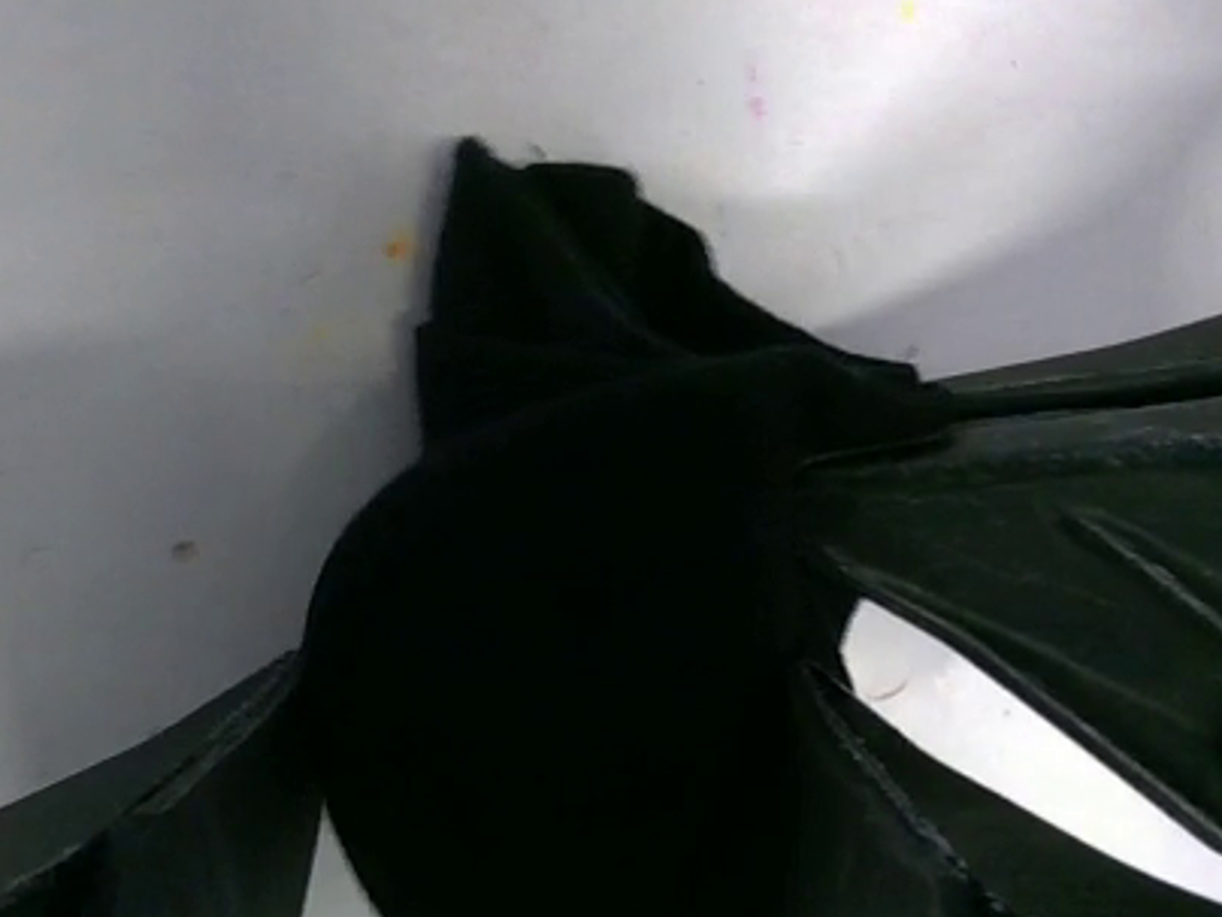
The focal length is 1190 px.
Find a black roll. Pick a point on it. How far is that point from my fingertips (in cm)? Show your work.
Where the fingertips would meet: at (547, 681), depth ≈ 14.9 cm
Black roll: at (539, 410), depth ≈ 13.1 cm
Forward = object depth − fingertip depth = 13.1 − 14.9 = -1.8 cm
Right of the fingertips ≈ 0.0 cm
Down from the fingertips ≈ -3.2 cm
Distance = √(forward² + right² + down²) = √((-1.8)² + 0.0² + (-3.2)²) = 3.7 cm
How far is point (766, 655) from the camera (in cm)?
14.2
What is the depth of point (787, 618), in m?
0.14
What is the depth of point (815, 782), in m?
0.12
